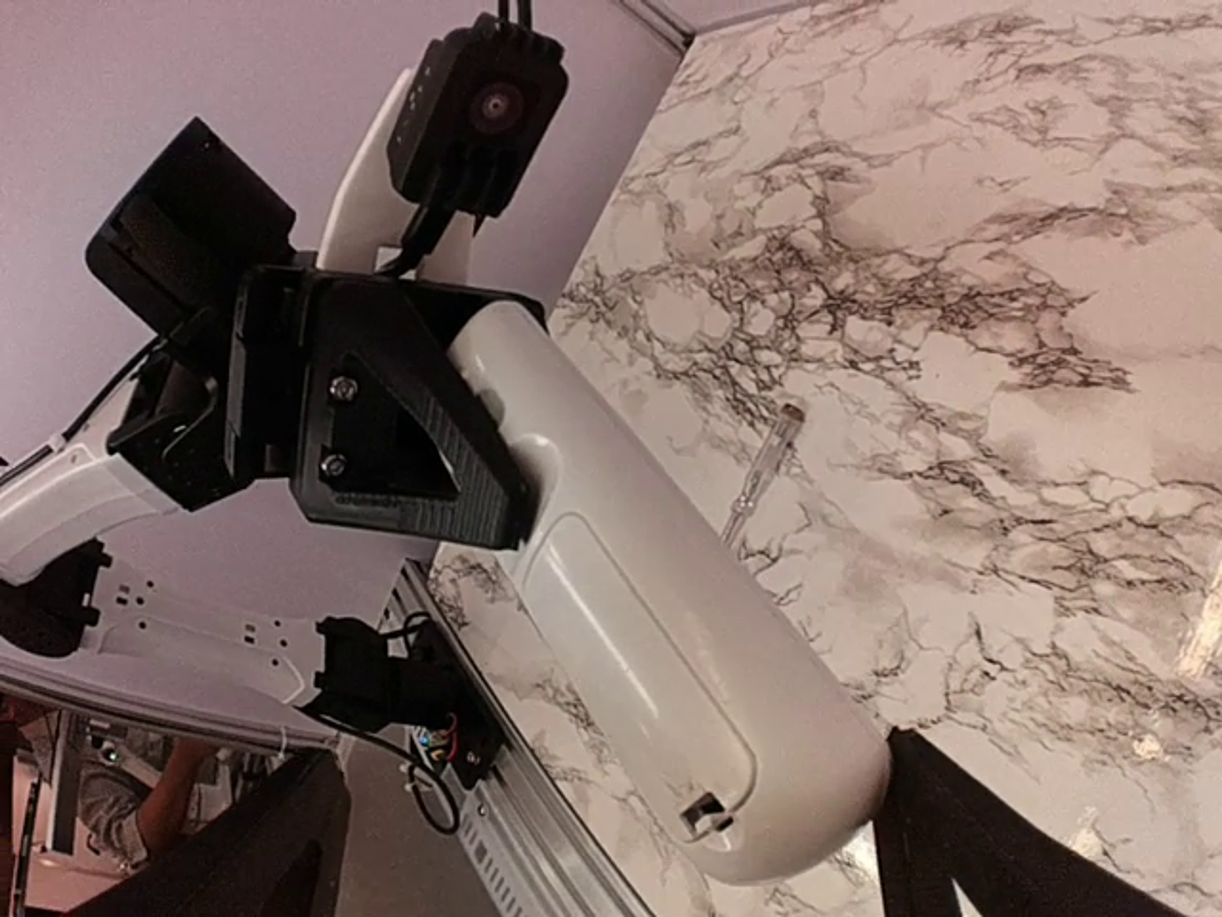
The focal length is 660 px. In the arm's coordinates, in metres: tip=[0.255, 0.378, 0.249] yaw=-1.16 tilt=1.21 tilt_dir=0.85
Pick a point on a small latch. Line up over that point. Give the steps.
Small latch: pixel (703, 820)
Spot straight below the gripper: (642, 783)
Offset right in the image ≈ 0.012 m
Offset up in the image ≈ -0.007 m
Image right, in the arm's axes = (cos(yaw), sin(yaw)) = (cos(-1.16), sin(-1.16)) = (0.399, -0.917)
Image up, in the arm's axes = (-sin(yaw), cos(yaw)) = (0.917, 0.399)
Move = offset right × image right + offset up × image up = 0.012 × (0.399, -0.917) + (-0.007) × (0.917, 0.399) = (-0.002, -0.014) m
Target = tip + move = (0.255, 0.378) + (-0.002, -0.014) = (0.253, 0.364) m
Distance to move = √((-0.002)² + (-0.014)²) = 0.014 m
Lined up before the move (within 0.02 m)? 0.014 < 0.02, so yes
